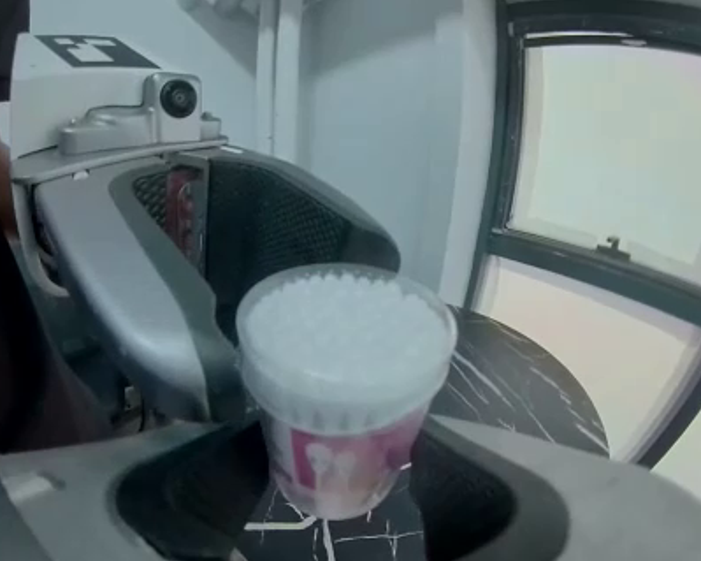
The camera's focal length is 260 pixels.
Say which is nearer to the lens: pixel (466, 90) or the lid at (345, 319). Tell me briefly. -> It's the lid at (345, 319).
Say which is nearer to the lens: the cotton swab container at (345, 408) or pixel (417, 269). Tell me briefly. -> It's the cotton swab container at (345, 408).
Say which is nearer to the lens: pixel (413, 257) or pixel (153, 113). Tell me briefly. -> It's pixel (153, 113).
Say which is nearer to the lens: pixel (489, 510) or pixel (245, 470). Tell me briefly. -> It's pixel (489, 510).
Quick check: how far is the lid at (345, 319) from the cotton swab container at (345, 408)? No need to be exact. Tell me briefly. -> I get 2 centimeters.
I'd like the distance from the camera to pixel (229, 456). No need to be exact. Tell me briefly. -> It's roughly 6 centimeters from the lens.
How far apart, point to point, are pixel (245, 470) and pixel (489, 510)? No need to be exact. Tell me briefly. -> Just about 7 centimeters.
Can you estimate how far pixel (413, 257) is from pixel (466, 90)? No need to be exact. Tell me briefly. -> Approximately 54 centimeters.
